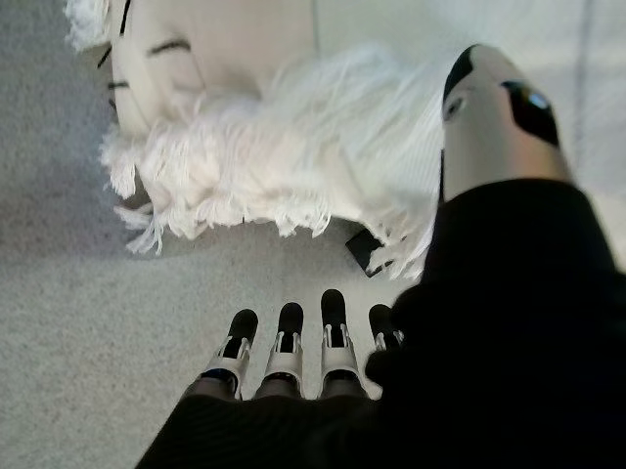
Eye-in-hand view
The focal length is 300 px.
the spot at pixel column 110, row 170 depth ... 31.3 cm
